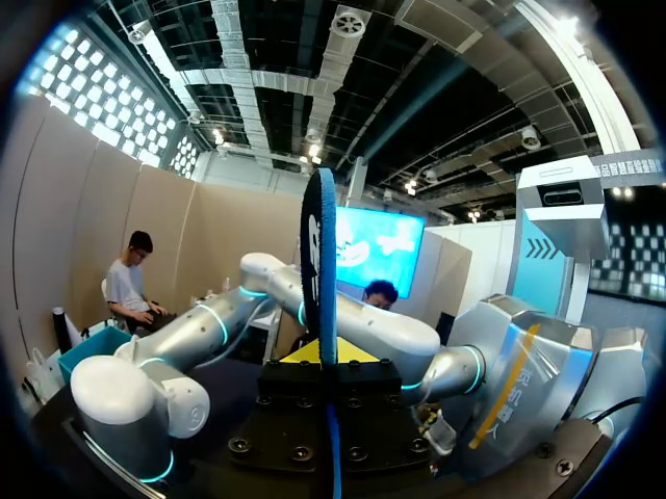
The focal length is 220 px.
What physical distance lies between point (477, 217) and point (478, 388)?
7626mm

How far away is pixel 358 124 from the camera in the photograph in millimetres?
5081

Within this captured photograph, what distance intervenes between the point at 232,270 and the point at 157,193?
1.332m

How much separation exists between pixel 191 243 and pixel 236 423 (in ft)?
7.763

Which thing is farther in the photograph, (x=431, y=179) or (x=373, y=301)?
(x=431, y=179)

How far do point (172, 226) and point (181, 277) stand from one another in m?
0.648

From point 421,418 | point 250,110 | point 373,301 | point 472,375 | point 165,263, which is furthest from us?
point 250,110

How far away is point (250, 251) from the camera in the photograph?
233.1 centimetres

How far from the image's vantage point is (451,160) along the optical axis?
464.0cm

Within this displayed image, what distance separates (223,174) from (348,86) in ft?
17.302

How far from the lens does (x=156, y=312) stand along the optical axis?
1.389 m

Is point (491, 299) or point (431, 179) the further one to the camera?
point (431, 179)

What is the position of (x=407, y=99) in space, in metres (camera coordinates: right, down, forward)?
(1.556, -3.180, 3.487)

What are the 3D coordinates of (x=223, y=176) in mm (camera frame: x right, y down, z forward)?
(-3852, -2791, 6820)

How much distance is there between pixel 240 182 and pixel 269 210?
5631 millimetres

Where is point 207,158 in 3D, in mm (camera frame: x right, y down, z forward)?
(-4535, -3520, 6594)

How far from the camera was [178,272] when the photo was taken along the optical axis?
7.549 ft

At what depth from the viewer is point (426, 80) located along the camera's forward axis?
2.787 metres

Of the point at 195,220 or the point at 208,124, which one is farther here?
the point at 208,124

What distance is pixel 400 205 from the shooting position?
289.23 inches

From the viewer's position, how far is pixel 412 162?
5.569 metres

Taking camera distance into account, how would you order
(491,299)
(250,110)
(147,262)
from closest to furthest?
(491,299) < (147,262) < (250,110)

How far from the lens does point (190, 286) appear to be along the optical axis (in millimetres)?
2300
